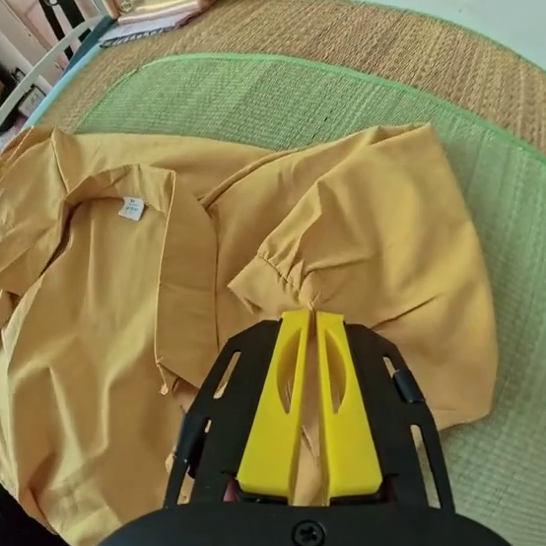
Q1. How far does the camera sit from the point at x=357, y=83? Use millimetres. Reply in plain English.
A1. In this image, the depth of the point at x=357, y=83 is roughly 336 millimeters.

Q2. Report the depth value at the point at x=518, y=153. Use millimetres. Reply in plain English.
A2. The camera is separated from the point at x=518, y=153 by 255 millimeters.

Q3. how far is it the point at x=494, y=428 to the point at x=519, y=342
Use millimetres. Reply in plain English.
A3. The segment joining the point at x=494, y=428 and the point at x=519, y=342 has a length of 91 millimeters.

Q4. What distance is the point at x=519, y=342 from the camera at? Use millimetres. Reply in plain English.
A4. The point at x=519, y=342 has a depth from the camera of 200 millimeters.

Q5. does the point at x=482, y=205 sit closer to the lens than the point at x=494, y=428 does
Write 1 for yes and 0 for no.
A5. 0

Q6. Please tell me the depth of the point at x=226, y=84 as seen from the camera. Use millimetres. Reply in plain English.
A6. Looking through the camera, the point at x=226, y=84 is about 383 millimeters away.

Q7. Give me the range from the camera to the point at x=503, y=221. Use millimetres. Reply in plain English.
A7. The point at x=503, y=221 lies at roughly 236 millimeters from the camera.

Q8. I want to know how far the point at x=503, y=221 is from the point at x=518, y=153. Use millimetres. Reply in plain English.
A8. The point at x=518, y=153 lies at a distance from the point at x=503, y=221 of about 121 millimeters.

